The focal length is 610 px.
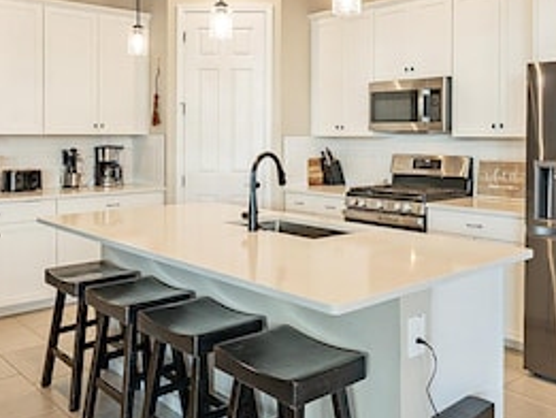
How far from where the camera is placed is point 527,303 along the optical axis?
348cm

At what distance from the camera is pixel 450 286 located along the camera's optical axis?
233 centimetres

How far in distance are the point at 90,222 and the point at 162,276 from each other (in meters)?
0.48

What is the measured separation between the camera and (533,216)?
11.1 feet

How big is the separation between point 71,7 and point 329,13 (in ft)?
7.06

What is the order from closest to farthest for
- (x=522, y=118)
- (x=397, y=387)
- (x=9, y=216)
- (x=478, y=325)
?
(x=397, y=387), (x=478, y=325), (x=522, y=118), (x=9, y=216)

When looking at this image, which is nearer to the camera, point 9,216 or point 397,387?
point 397,387

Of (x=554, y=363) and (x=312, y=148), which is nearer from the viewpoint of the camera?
(x=554, y=363)

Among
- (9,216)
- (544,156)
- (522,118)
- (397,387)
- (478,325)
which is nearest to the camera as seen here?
(397,387)

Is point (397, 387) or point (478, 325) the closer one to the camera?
point (397, 387)

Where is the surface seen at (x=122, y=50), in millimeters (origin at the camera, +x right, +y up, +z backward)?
(-1358, 1423, -5415)

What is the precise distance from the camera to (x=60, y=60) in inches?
201

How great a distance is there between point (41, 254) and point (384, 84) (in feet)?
9.63

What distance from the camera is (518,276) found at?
3723 mm

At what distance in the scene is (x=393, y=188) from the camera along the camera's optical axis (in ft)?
14.9

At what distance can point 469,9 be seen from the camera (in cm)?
405

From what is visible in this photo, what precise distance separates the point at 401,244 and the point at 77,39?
3753mm

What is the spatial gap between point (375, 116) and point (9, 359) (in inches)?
118

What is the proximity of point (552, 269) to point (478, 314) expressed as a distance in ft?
3.57

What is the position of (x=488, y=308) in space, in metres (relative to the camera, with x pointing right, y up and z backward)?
(0.88, -0.40, -2.55)

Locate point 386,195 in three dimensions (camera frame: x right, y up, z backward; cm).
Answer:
(79, 11, -436)

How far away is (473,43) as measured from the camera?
4060 mm

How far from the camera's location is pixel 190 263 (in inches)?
90.0
